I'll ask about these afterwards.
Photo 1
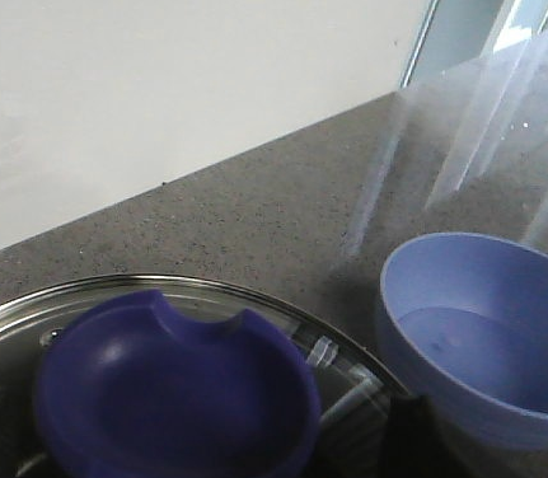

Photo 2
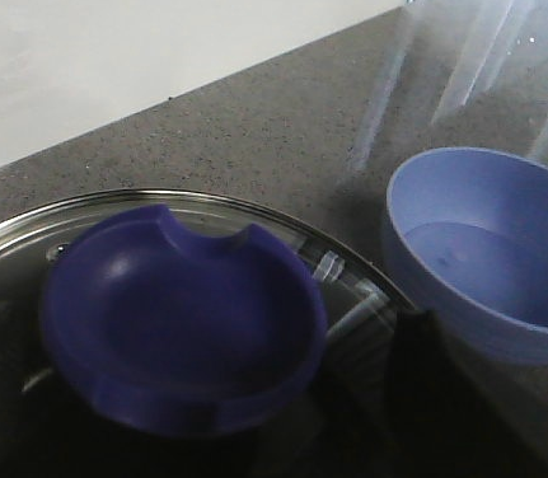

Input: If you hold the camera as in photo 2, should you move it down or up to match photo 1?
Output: Up.
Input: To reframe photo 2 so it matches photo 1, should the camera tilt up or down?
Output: Up.
